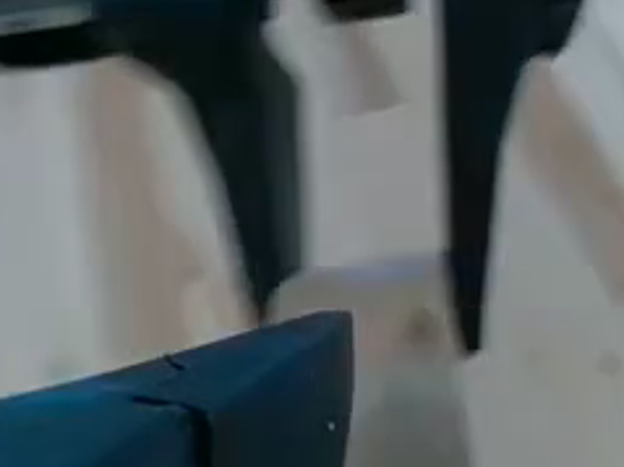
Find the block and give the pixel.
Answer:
[364,303]

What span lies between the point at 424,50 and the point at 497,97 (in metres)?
0.340

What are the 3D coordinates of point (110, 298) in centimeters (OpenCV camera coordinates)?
(-8.8, 2.9, 39.5)

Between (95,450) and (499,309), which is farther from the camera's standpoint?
(499,309)

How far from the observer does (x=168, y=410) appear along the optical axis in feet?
0.214

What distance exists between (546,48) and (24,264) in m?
0.306

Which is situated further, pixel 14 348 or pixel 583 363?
pixel 14 348

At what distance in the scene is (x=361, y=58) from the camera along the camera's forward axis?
19.12 inches

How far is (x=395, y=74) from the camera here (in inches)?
18.70

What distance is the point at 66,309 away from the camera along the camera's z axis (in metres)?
0.393

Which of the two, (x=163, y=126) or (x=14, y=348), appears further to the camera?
(x=163, y=126)

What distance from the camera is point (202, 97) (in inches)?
6.51

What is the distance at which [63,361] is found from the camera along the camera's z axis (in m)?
0.377

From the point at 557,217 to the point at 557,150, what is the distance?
4.7cm

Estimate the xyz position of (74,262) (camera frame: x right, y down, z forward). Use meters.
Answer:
(-0.107, 0.013, 0.409)

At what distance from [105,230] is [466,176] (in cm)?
28.3

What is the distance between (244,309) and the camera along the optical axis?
0.386 m

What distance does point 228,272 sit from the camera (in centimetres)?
39.9
